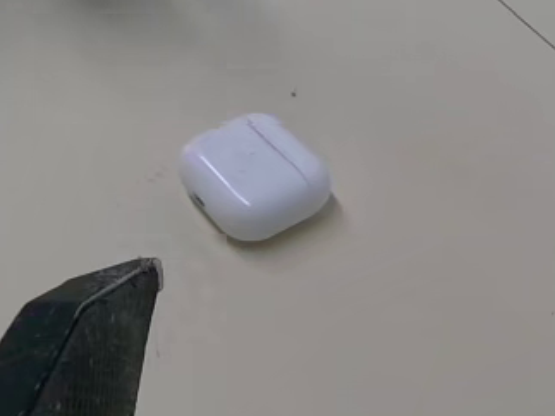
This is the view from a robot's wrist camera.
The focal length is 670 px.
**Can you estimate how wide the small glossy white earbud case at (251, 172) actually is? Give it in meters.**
0.043

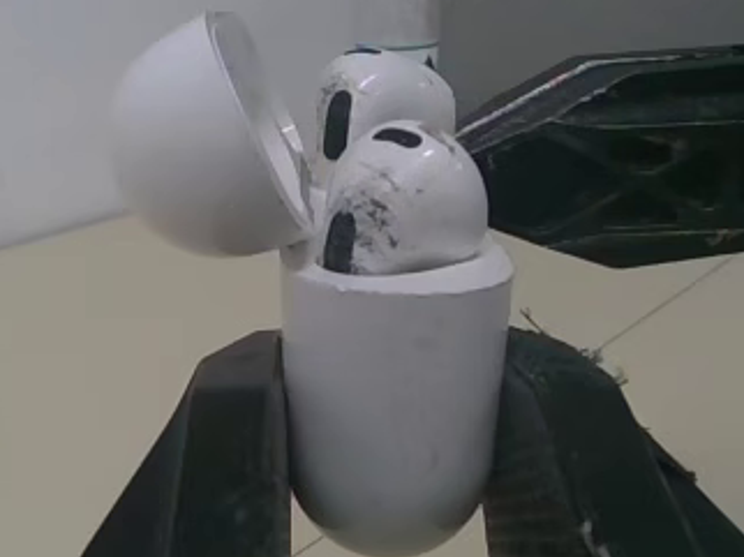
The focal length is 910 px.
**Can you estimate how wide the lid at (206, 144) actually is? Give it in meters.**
0.016

